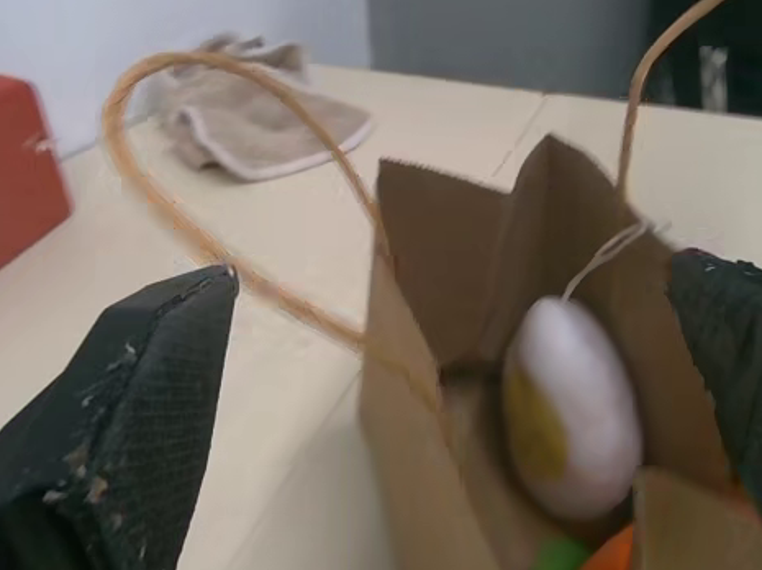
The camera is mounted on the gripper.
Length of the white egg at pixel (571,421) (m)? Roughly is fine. ~0.09 m
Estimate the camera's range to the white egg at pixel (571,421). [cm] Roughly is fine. ~25 cm
